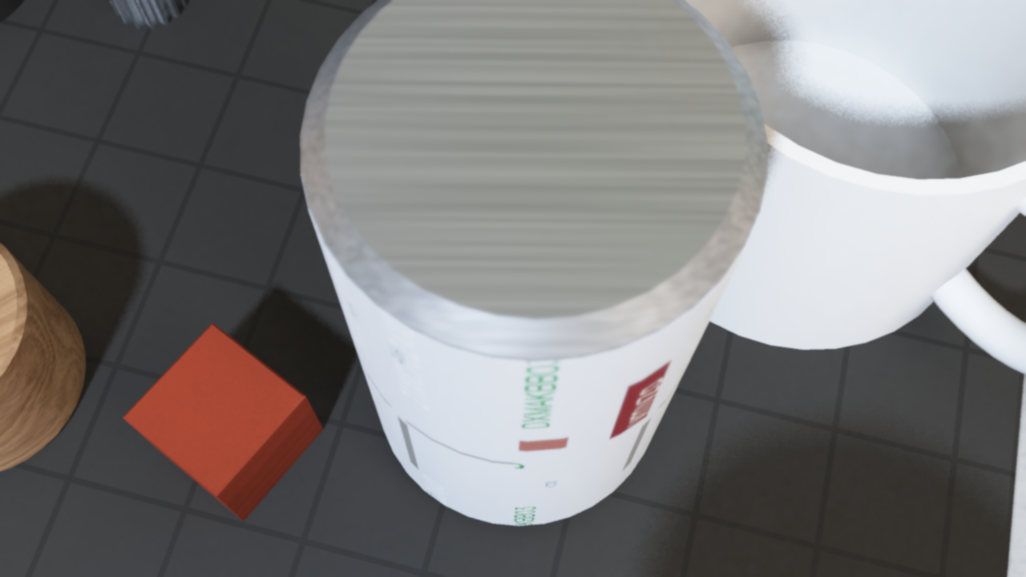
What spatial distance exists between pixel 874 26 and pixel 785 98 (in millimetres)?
28

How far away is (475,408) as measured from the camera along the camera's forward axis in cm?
16.9

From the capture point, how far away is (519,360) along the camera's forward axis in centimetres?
14.6

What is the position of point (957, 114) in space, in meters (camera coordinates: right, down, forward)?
(0.113, -0.044, 0.283)

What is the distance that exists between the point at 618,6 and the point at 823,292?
0.103 m

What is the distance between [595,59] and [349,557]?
5.50 inches

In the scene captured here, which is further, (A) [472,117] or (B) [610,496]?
(B) [610,496]

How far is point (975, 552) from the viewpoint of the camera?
25.3 centimetres

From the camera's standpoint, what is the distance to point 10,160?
0.289 meters

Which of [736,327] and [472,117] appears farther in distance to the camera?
[736,327]

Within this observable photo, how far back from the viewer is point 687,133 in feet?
0.505

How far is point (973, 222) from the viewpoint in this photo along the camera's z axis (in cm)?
21.1

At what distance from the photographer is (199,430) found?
23.4cm

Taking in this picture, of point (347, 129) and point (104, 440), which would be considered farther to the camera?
point (104, 440)

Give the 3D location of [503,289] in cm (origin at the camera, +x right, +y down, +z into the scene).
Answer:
(-0.1, 0.0, 14.4)

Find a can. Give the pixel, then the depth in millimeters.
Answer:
[530, 231], 148 millimeters

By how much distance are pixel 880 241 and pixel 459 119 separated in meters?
0.100

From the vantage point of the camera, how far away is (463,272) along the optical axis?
145mm
